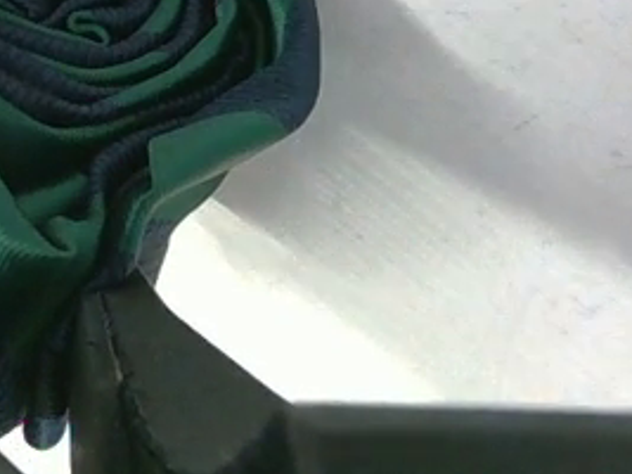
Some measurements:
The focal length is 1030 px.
Between the spot at pixel (330, 219) and the spot at pixel (84, 242), how far is it?
a: 1.4 in
b: 3.0 in
b
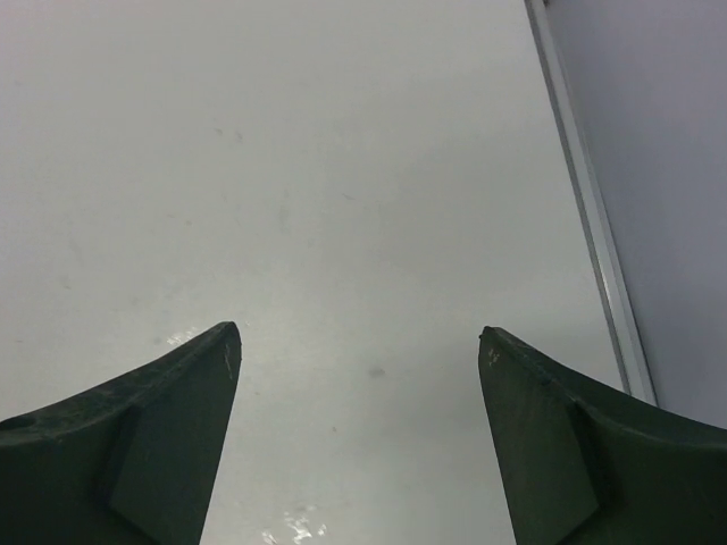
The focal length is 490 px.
Between the spot at pixel (651, 307) and the spot at pixel (56, 203), how far is it?
a: 75.9 in
b: 38.0 in
c: 151.7 in
d: 19.0 in
d
